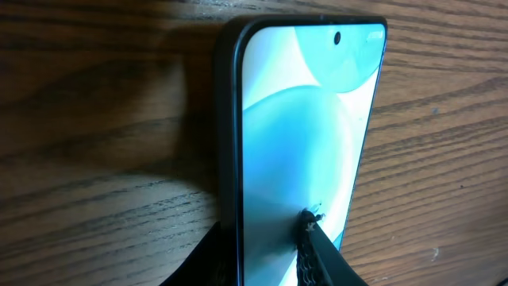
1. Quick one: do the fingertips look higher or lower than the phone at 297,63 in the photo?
lower
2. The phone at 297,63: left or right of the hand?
right
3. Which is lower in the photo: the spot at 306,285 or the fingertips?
the spot at 306,285
